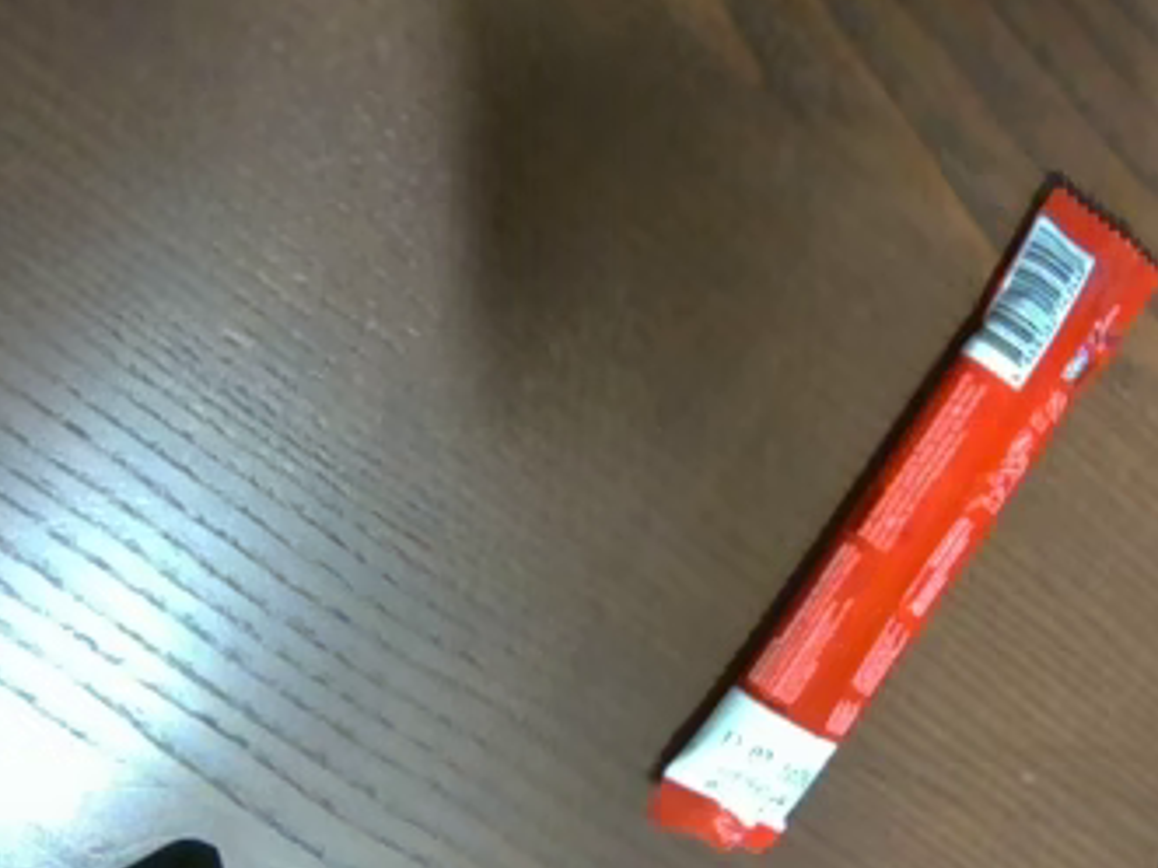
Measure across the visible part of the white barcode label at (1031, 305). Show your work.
Physical size: about 3.1 cm
Opposite edges: (995, 373), (1067, 240)
Size in pixels = sqrt((1067 - 995)^2 + (373 - 240)^2) = 151 px
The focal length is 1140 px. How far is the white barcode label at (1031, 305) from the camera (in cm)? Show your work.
Distance = focal length * physical size / size in pixels = 1140 * 3.1 / 151 = 23.4 cm
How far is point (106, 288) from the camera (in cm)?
20.5
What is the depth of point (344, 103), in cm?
20.6
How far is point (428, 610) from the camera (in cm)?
23.0
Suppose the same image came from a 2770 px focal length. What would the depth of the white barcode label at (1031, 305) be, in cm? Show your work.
Distance = focal length * physical size / size in pixels = 2770 * 3.1 / 151 = 56.9 cm
